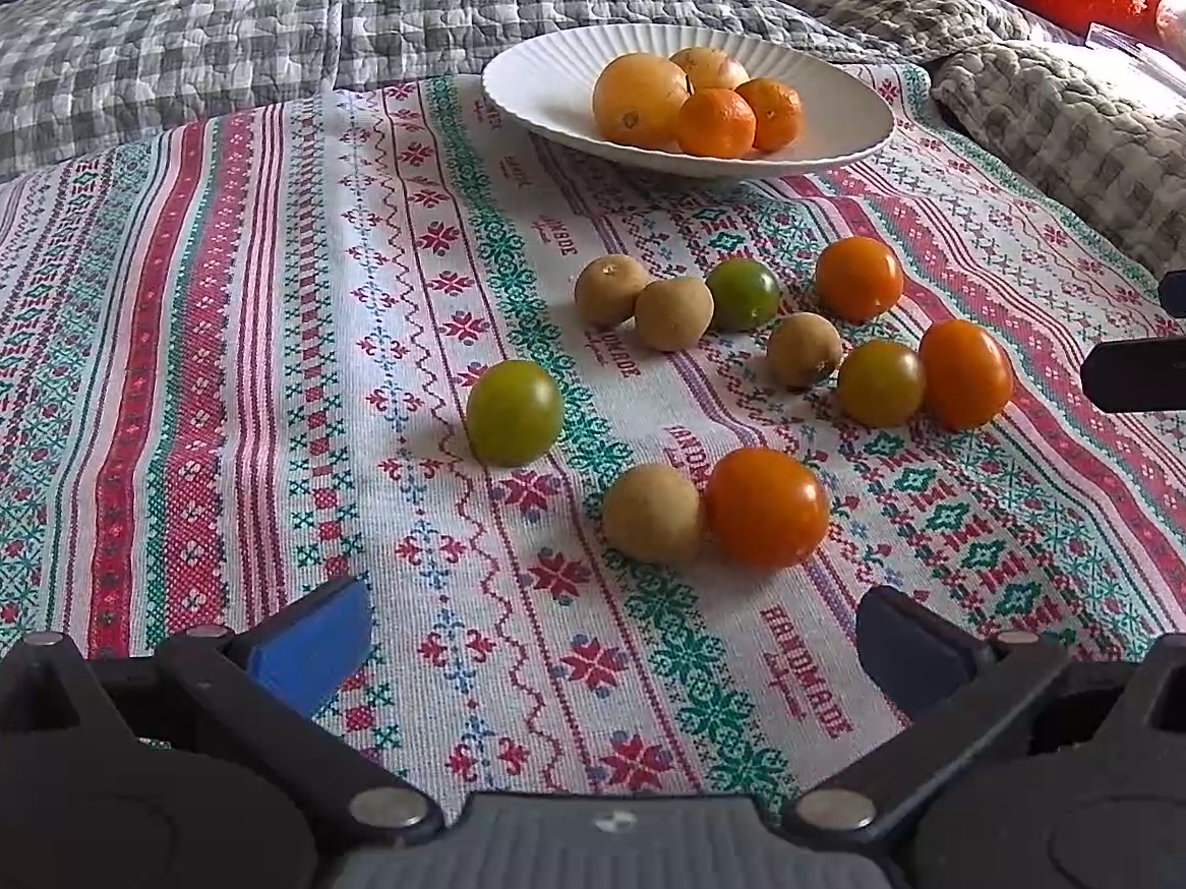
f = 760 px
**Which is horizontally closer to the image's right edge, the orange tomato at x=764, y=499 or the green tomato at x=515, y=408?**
the orange tomato

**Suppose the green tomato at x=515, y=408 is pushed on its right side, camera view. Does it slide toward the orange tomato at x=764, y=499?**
no

